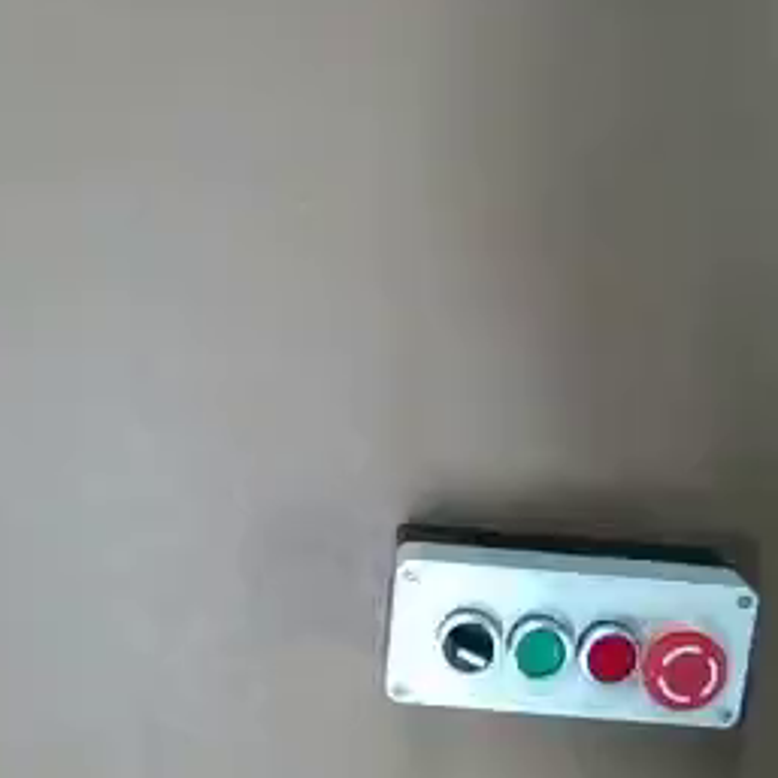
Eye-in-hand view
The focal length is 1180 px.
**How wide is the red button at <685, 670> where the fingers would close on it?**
3.7 cm

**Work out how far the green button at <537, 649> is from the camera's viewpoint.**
54.3 cm

